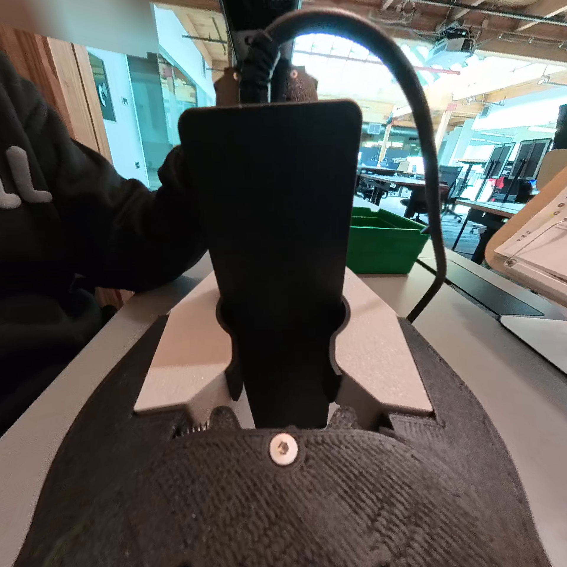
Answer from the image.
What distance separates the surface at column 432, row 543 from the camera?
3.8cm
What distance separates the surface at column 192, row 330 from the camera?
8.4cm
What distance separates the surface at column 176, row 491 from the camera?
4.4cm
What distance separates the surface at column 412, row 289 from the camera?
46.3cm
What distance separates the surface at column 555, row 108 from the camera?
468.5cm
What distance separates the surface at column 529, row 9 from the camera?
394.6cm
